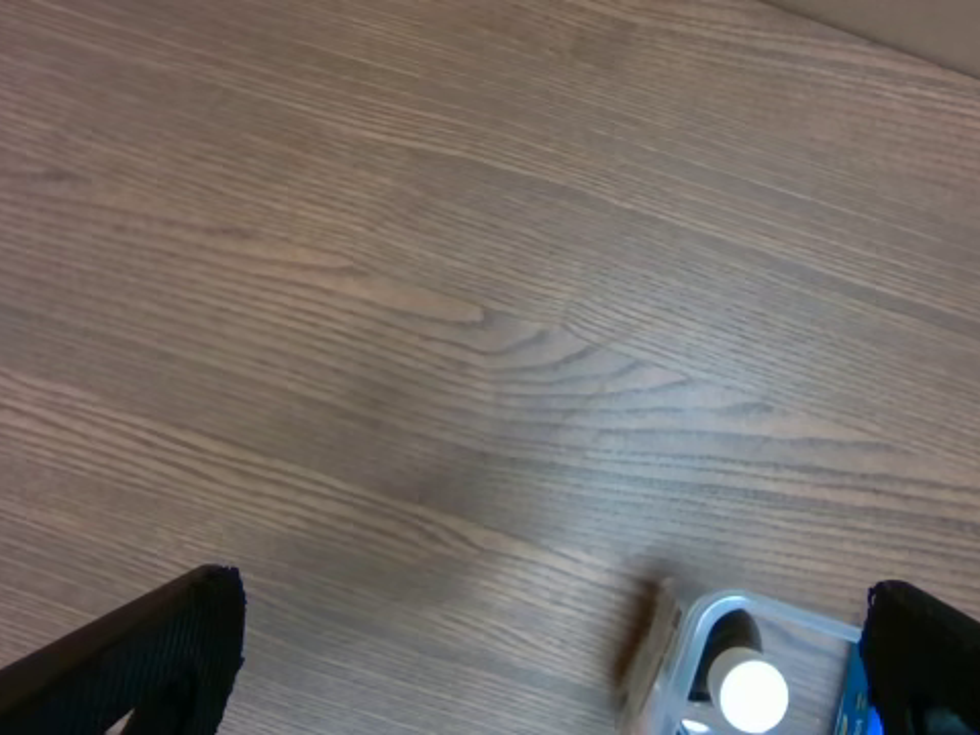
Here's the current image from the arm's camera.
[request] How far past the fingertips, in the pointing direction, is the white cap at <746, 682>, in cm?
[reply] Approx. 12.1 cm.
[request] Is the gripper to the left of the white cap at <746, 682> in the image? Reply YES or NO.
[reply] YES.
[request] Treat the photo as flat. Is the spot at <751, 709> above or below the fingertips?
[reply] Below.
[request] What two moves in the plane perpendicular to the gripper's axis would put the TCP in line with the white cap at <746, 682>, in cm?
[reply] 8.2 cm right and 16.9 cm down.
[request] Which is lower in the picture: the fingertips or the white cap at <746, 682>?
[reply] The white cap at <746, 682>.
